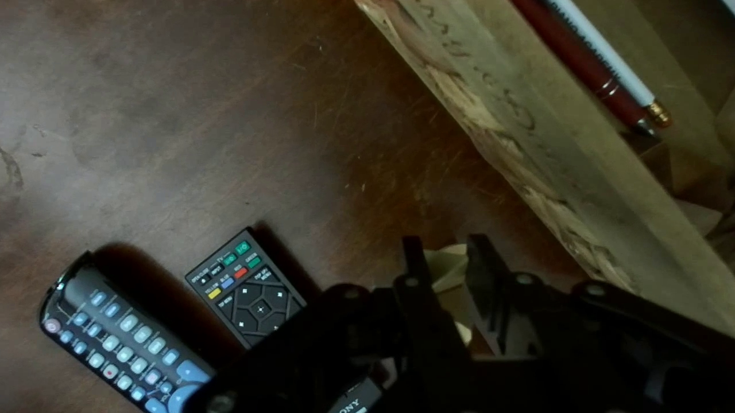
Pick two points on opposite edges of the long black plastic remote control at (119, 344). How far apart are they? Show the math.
Actual size ≈ 4.4 cm
Endpoints: (94, 372), (148, 314)
Size in pixels = √((148 − 94)² + (372 − 314)²) = 79 px
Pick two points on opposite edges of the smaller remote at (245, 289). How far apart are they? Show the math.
Actual size ≈ 4.2 cm
Endpoints: (216, 313), (276, 266)
Size in pixels = √((276 − 216)² + (313 − 266)²) = 76 px
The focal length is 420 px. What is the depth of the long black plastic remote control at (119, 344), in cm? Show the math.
Distance from the camera = focal length × actual size ÷ size in pixels = 420 × 4.4 ÷ 79 = 23.4 cm
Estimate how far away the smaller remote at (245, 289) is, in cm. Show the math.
Distance from the camera = focal length × actual size ÷ size in pixels = 420 × 4.2 ÷ 76 = 23.2 cm
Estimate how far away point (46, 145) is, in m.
0.24
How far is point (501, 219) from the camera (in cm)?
24.4
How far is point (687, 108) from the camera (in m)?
0.23
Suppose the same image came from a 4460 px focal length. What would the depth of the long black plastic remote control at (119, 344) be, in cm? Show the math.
Distance from the camera = focal length × actual size ÷ size in pixels = 4460 × 4.4 ÷ 79 = 248.4 cm
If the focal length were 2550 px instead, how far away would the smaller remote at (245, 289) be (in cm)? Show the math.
Distance from the camera = focal length × actual size ÷ size in pixels = 2550 × 4.2 ÷ 76 = 140.9 cm
